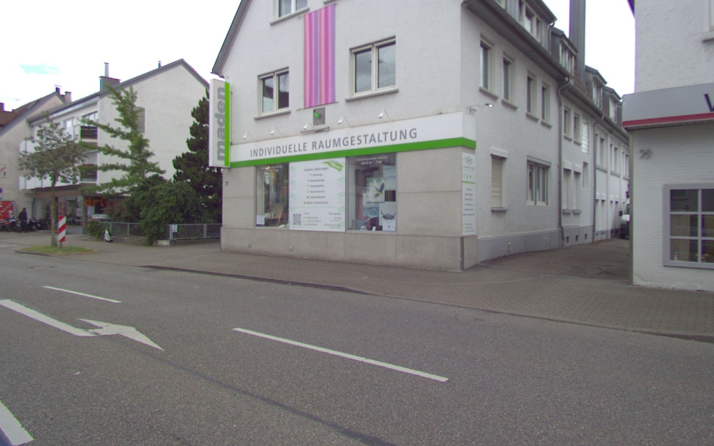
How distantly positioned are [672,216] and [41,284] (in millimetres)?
13066

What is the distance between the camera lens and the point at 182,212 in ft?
68.3

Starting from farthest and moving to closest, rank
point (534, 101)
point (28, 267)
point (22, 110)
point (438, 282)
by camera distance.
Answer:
point (22, 110) → point (534, 101) → point (28, 267) → point (438, 282)

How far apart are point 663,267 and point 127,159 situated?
87.6ft

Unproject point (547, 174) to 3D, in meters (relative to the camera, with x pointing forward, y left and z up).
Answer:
(17.51, -7.25, 1.81)

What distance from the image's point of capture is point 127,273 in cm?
1190

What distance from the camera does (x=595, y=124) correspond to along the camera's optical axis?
2295cm

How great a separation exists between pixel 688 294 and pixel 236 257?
12.2m

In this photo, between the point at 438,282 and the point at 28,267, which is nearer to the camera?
the point at 438,282

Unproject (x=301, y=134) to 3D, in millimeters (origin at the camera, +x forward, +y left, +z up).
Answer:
(14398, 1795, 2763)

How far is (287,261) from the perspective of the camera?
13.7 meters

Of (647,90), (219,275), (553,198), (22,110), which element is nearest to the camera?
(647,90)

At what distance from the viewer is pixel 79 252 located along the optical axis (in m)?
17.5

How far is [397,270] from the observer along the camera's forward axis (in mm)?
11598

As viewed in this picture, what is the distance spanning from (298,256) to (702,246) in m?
10.1

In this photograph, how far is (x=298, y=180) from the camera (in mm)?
14422

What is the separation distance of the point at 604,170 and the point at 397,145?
18.9 metres

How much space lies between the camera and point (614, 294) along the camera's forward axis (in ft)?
27.1

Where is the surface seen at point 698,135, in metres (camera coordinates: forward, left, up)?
(8.31, -6.13, 1.53)

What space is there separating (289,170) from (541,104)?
9389 mm

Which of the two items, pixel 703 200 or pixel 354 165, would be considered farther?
pixel 354 165

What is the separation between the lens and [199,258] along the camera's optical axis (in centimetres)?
1534

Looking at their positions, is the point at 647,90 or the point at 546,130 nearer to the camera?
the point at 647,90
